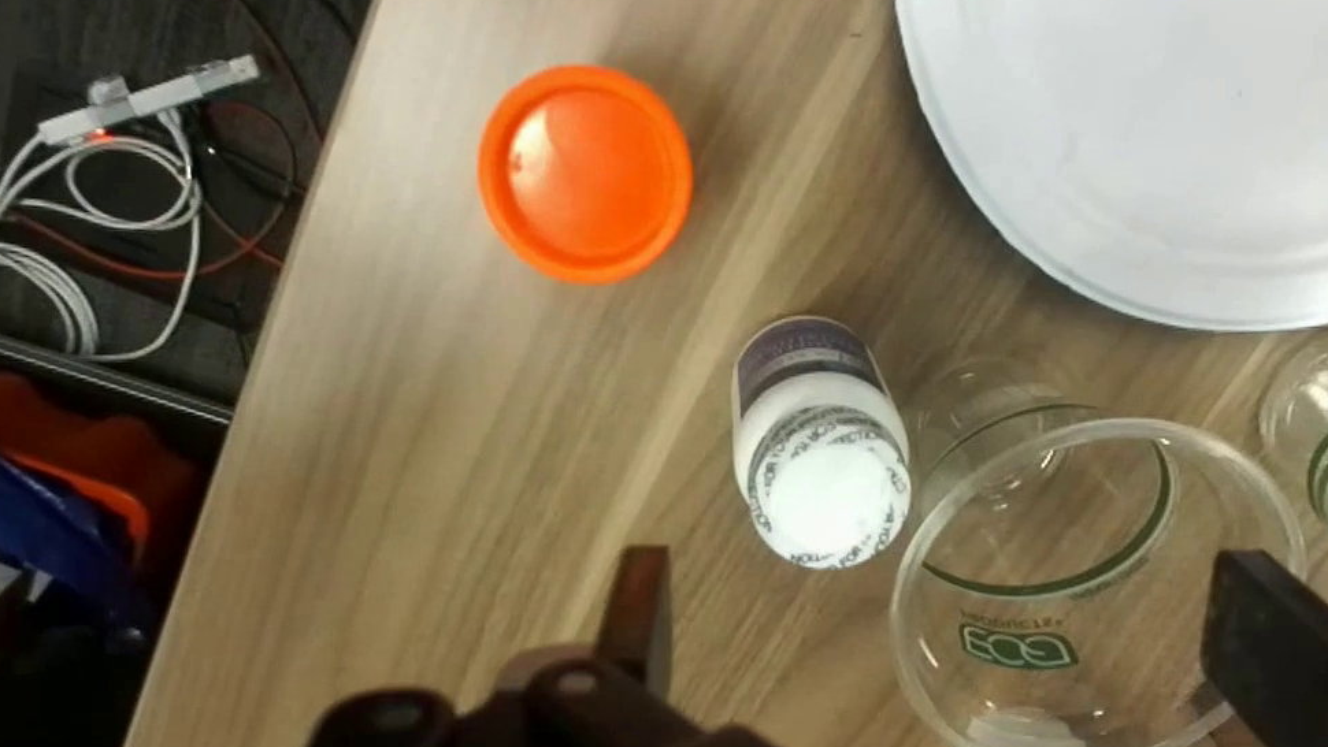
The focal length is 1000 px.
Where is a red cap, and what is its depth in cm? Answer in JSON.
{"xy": [588, 170], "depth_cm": 24.3}
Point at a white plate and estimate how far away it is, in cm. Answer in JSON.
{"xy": [1220, 149], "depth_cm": 29.4}
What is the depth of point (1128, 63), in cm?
28.3
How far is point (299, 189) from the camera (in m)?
1.34
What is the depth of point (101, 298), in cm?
138.9
